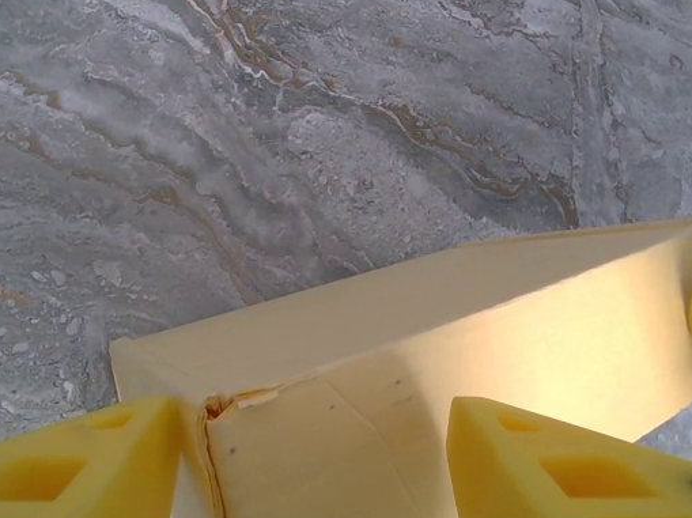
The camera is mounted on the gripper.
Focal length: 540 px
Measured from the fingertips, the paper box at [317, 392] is 0.009 m away.
